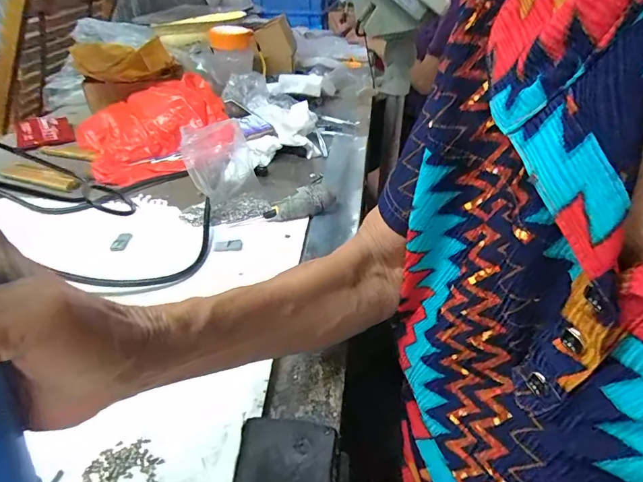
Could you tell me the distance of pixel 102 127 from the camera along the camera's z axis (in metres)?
0.646

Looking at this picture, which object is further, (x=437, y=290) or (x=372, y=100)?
(x=372, y=100)

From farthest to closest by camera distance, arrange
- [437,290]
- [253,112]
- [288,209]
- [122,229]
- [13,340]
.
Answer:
[253,112] > [122,229] > [288,209] > [437,290] > [13,340]

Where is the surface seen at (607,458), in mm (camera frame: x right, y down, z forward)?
(118, 89, 174)

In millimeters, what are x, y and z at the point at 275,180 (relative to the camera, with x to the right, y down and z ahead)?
(-63, -83, 558)

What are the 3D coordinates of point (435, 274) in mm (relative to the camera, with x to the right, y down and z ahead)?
(77, 22, 280)

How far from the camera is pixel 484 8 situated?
0.197 metres

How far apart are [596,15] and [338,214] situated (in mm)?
342

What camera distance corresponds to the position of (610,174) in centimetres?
14.5

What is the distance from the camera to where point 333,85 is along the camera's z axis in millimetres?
816

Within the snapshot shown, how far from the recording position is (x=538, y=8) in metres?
0.175

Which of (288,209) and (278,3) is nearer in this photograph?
(288,209)

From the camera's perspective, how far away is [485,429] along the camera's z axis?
0.775ft

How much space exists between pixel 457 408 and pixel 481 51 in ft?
0.670

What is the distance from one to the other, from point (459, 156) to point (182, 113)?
20.19 inches

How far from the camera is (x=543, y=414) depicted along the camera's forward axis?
0.206 metres

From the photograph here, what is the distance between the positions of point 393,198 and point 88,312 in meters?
0.189

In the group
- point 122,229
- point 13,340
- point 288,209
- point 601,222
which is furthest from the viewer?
point 122,229

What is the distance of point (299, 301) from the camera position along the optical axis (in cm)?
25.1

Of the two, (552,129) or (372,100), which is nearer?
(552,129)

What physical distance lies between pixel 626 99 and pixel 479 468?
206mm

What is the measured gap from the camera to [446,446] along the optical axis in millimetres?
262

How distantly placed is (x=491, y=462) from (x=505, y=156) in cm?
16.6
